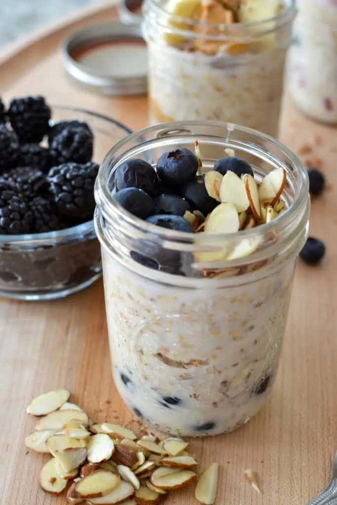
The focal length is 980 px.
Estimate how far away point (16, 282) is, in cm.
45.9
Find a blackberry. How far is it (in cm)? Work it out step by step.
Location: (74, 189)
Edges: (70, 162), (78, 217)
Apparent span = √((78 − 70)² + (217 − 162)²) = 56 px
True span ≈ 2.5 cm
Depth = focal length × true span ÷ apparent span = 980 × 2.5 ÷ 56 = 43.8 cm
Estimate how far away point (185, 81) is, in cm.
50.8
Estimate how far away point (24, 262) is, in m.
0.45
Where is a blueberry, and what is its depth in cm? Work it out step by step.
Location: (157, 258)
Edges: (131, 250), (180, 266)
Apparent span = √((180 − 131)² + (266 − 250)²) = 52 px
True span ≈ 1.8 cm
Depth = focal length × true span ÷ apparent span = 980 × 1.8 ÷ 52 = 33.9 cm
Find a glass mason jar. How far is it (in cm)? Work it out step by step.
Location: (190, 300)
Edges: (188, 434), (210, 124)
Apparent span = √((210 − 188)² + (434 − 124)²) = 311 px
True span ≈ 11.9 cm
Depth = focal length × true span ÷ apparent span = 980 × 11.9 ÷ 311 = 37.5 cm
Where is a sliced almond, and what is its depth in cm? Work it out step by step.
Location: (60, 419)
Edges: (36, 425), (86, 415)
Apparent span = √((86 − 36)² + (425 − 415)²) = 51 px
True span ≈ 2.1 cm
Depth = focal length × true span ÷ apparent span = 980 × 2.1 ÷ 51 = 40.4 cm
